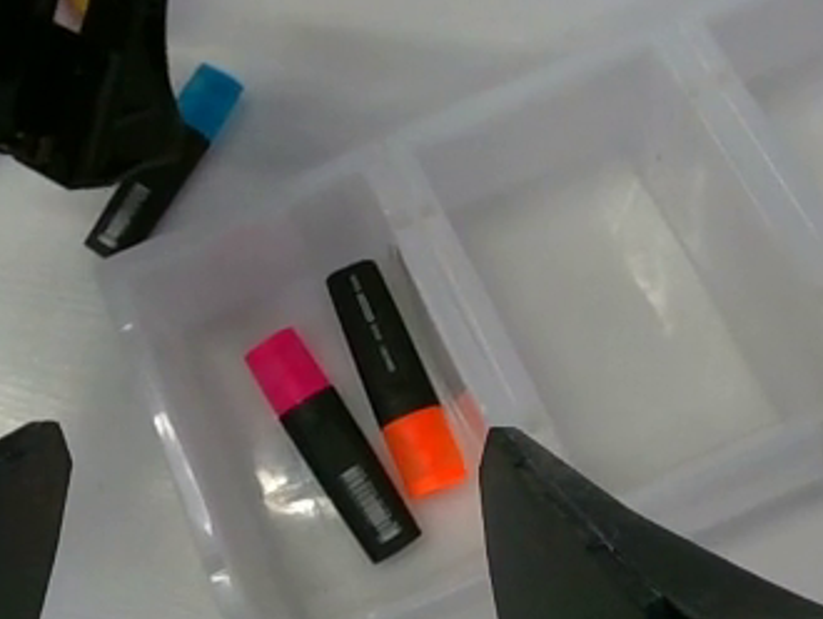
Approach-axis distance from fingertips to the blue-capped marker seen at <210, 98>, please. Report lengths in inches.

11.6 in along the approach axis.

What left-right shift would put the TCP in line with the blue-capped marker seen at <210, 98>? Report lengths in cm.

4.1 cm to the left or so.

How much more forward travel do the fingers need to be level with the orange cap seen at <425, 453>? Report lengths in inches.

Approximately 5.3 in.

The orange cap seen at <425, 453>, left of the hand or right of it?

That's right.

